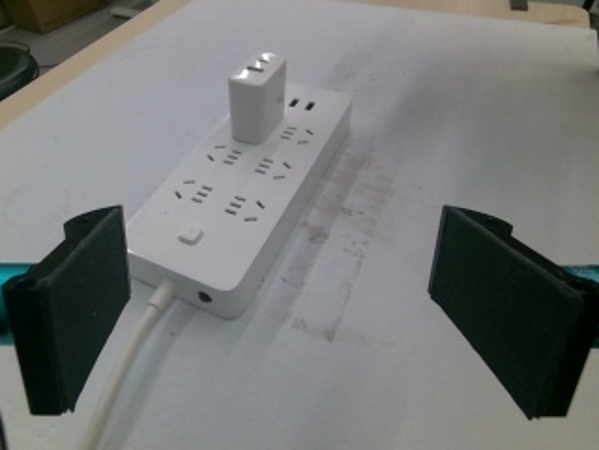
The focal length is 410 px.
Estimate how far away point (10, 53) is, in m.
1.095
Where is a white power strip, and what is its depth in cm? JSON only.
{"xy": [249, 201], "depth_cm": 26.2}
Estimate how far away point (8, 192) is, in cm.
33.2
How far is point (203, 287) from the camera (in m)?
0.224
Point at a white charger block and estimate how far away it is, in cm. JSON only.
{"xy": [255, 94], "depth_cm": 27.2}
